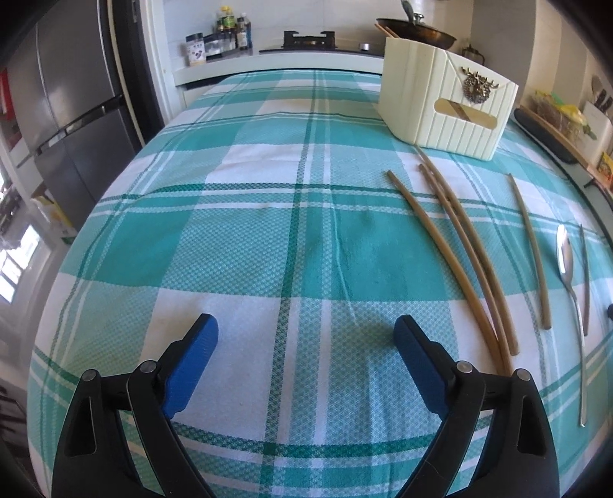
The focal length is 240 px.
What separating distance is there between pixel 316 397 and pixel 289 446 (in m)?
0.03

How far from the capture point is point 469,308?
0.12 metres

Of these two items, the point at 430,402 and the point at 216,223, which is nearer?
the point at 430,402

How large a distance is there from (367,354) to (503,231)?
0.17 meters

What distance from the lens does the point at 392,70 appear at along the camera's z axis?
214 millimetres

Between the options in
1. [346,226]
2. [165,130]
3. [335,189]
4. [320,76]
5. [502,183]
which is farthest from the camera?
[320,76]

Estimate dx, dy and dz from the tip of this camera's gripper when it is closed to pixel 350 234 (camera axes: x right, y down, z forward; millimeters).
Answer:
(30, -47, 23)

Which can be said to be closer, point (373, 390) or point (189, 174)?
point (373, 390)

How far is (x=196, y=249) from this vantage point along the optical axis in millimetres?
146

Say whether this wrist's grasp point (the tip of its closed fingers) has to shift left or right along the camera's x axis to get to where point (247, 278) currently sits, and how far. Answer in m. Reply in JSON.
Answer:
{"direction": "left", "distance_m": 0.033}

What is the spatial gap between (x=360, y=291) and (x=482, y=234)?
0.12m

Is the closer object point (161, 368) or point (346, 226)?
point (161, 368)

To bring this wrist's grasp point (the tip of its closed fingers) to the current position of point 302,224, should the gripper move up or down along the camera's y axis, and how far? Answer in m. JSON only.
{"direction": "up", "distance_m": 0.054}

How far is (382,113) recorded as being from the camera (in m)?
0.27

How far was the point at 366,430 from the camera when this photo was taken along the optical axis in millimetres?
84

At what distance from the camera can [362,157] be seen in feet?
0.70

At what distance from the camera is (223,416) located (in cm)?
8.7

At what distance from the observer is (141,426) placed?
0.132 ft

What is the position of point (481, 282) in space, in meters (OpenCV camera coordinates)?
(0.117, 0.019, 0.125)

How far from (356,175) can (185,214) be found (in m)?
0.14

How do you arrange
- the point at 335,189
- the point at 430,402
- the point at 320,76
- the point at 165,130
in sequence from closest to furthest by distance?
the point at 430,402 → the point at 335,189 → the point at 165,130 → the point at 320,76

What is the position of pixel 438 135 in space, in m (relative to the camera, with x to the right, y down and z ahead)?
(0.157, -0.137, 0.219)

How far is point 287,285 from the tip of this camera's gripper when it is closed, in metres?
0.02

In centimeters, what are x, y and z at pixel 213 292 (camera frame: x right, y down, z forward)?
(-5.2, 2.2, 12.8)

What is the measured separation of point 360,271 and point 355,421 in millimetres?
83

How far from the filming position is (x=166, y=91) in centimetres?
47.2

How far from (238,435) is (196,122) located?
0.38m
